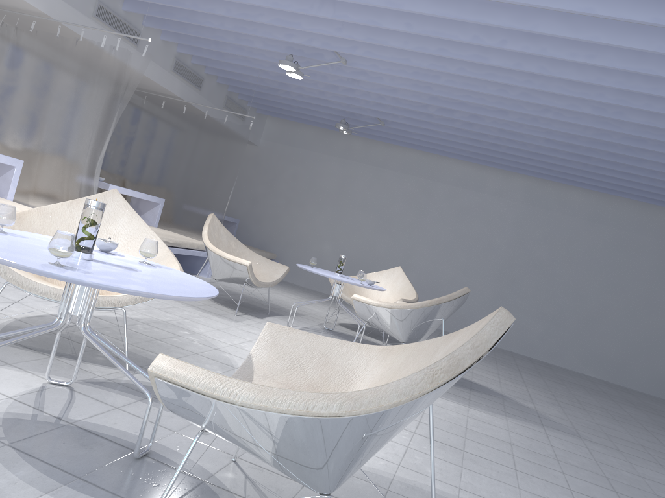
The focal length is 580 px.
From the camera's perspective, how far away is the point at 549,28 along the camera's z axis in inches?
144

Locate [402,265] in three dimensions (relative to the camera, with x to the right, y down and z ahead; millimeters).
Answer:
(1068, 253, 8807)

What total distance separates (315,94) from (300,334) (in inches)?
215

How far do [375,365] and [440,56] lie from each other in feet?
12.1

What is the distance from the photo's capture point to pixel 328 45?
5137mm

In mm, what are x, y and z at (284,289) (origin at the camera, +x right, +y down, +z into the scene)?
(-658, 560, 7941)

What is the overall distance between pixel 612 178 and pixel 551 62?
3.33m

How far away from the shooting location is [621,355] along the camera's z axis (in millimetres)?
7963

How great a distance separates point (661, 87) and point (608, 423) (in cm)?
264

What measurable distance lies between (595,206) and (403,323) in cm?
517

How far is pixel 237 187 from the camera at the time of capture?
9.58 m

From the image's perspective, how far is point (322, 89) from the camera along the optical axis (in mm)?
6609

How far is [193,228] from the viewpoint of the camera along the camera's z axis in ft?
22.6

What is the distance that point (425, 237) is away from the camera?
8743mm

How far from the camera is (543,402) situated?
4.81 meters

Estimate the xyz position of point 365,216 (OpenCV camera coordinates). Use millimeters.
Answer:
(513, -502, 9002)

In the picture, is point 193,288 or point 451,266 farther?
point 451,266

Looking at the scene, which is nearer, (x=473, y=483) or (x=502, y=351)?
(x=473, y=483)

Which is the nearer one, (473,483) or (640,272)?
(473,483)

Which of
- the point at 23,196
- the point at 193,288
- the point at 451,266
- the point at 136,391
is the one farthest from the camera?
the point at 451,266

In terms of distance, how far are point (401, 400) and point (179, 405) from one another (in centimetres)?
48

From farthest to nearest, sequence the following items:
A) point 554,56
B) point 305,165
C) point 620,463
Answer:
point 305,165, point 554,56, point 620,463

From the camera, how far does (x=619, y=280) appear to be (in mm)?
8029
